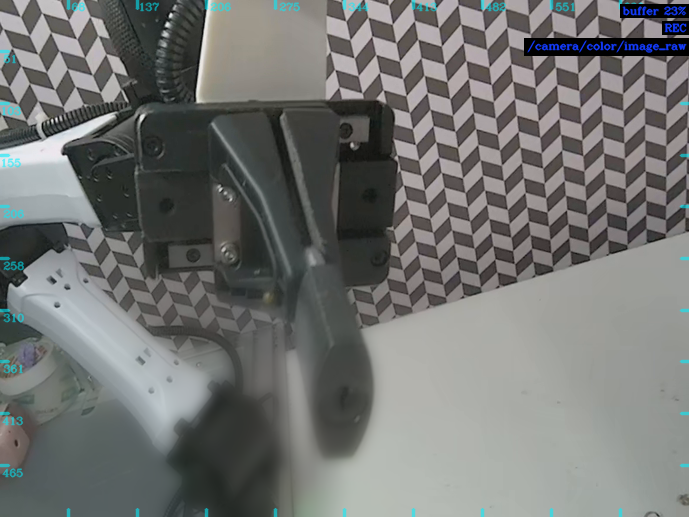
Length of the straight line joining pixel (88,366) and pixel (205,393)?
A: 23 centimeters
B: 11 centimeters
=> B
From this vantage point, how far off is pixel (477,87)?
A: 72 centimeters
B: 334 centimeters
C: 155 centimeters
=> A
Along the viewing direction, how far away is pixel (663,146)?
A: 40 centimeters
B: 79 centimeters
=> B
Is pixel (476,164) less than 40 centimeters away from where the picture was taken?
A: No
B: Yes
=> A
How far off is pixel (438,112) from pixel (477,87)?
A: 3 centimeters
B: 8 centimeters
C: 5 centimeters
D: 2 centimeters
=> C
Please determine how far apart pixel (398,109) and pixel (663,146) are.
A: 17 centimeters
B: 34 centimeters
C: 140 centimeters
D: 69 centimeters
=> B
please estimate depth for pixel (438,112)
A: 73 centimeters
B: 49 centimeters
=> A
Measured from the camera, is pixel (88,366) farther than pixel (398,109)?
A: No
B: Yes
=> A
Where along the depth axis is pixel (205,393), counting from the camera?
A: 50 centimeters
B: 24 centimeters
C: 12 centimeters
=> A
